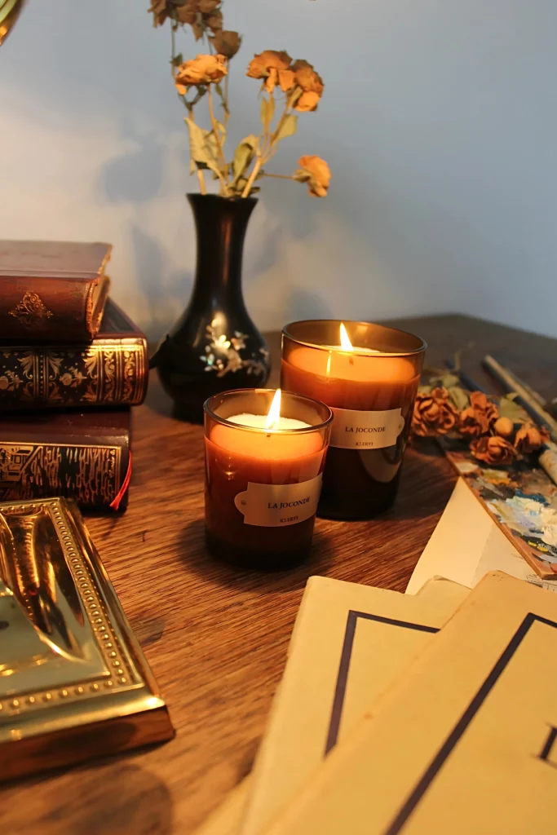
Measured from the camera, the spot at pixel <132, 352> is 58.0 cm away.
The depth of the second lit candle in amber glass jar at pixel <357, 405> is 53.6 cm.
Between the dried leaf at pixel <202, 146> and the candle label at pixel <279, 502>, the one lying at greater depth is the dried leaf.
